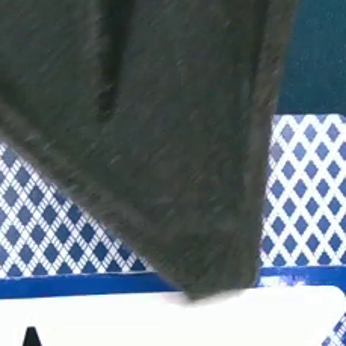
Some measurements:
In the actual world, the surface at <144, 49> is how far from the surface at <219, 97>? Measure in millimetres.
12 mm
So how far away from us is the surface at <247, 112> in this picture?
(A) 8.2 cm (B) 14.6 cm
A
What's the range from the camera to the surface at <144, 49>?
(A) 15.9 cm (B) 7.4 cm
B
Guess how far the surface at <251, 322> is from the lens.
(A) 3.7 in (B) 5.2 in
A
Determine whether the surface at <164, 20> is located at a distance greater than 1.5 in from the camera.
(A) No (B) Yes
B
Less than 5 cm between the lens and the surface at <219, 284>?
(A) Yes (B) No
B
